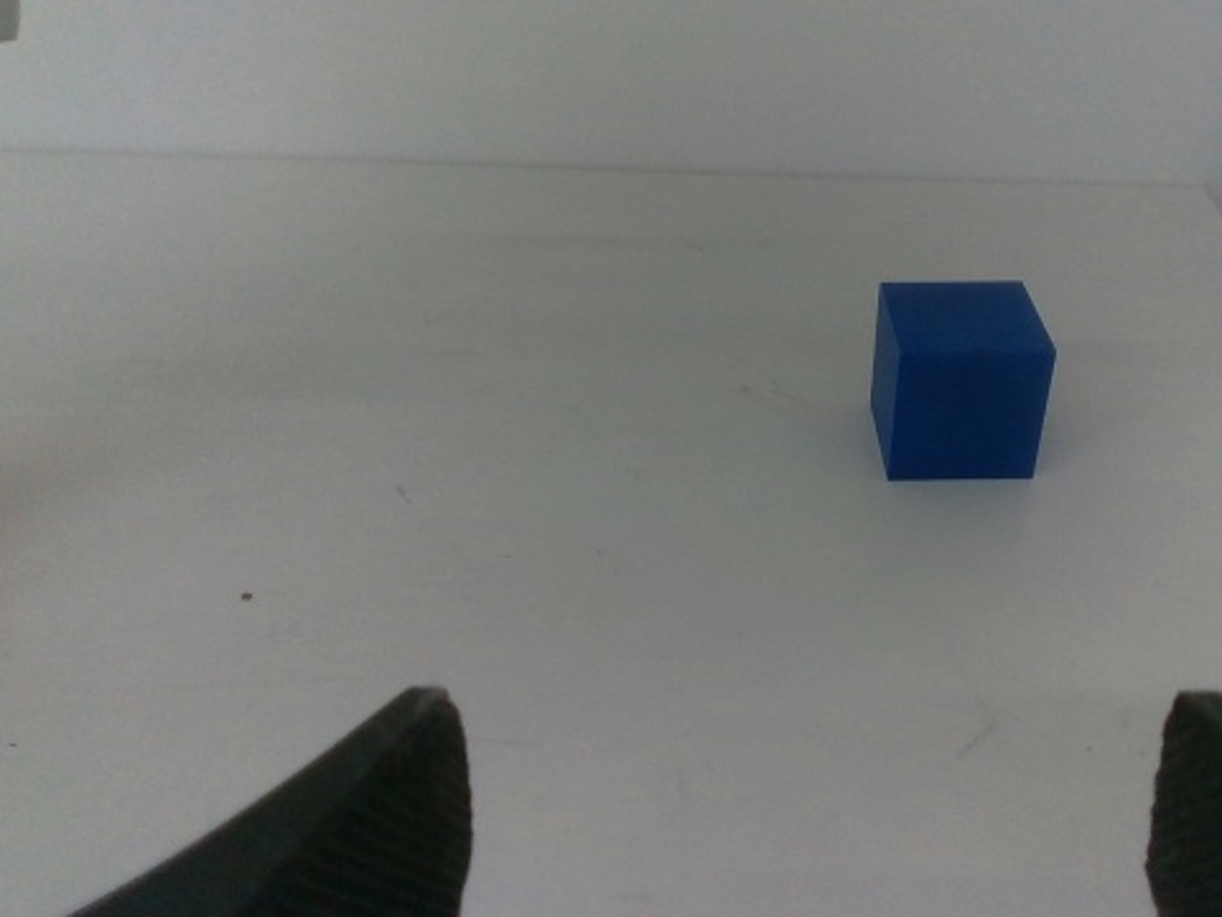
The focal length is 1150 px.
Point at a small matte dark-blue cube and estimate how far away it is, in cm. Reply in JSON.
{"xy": [963, 340], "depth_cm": 37.6}
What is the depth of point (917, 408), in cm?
38.2
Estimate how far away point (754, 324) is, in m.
0.489
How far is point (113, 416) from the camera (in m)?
0.424
